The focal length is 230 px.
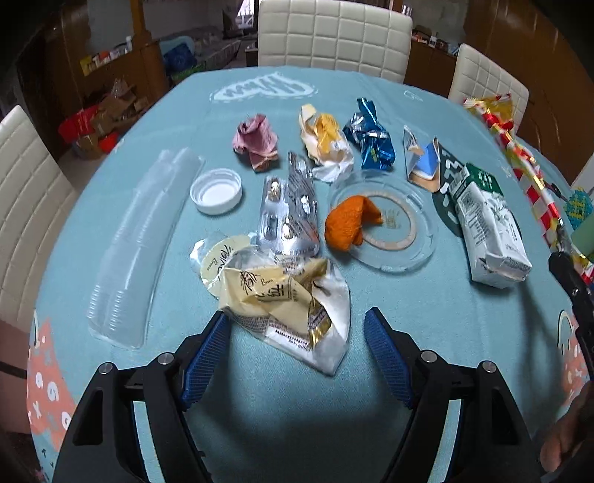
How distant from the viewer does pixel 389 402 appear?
0.10 meters

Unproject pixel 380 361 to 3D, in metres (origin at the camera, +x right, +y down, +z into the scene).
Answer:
(0.038, 0.050, 0.091)

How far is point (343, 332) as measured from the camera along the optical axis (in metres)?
0.11

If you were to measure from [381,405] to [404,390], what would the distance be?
5.2cm

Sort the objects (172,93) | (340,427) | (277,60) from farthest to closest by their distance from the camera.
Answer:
(277,60)
(172,93)
(340,427)

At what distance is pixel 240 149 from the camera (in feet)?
0.56

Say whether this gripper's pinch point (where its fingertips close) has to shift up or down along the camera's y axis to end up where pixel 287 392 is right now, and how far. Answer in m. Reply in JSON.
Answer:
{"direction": "down", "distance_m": 0.038}

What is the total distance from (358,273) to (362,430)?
0.10 m

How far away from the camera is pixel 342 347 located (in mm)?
108

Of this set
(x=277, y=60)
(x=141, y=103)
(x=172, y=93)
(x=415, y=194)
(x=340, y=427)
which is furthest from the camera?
(x=141, y=103)

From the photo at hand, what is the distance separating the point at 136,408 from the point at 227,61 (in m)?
4.20

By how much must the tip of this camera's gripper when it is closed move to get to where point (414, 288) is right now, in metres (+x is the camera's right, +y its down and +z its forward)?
(0.077, -0.011, 0.005)

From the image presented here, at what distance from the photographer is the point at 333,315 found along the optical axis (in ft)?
0.35

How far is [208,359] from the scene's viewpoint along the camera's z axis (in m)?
0.09

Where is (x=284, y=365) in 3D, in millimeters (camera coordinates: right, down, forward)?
(-7, 60, 110)

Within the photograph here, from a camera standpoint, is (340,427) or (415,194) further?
(415,194)

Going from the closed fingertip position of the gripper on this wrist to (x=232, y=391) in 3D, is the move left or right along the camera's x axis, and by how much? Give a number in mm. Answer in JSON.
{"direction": "left", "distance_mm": 34}

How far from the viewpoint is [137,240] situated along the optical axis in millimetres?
123

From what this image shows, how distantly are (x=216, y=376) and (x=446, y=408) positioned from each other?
10.8 cm

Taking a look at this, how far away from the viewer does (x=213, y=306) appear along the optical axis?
12.4cm

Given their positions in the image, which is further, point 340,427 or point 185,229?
point 185,229

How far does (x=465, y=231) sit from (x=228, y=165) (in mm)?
210

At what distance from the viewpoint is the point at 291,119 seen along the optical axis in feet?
0.76

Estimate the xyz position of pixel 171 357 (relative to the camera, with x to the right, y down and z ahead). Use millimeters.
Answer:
(-47, 39, 69)

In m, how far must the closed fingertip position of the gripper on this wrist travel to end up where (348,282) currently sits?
0.04

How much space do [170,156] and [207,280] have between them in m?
0.12

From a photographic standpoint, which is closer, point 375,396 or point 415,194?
point 375,396
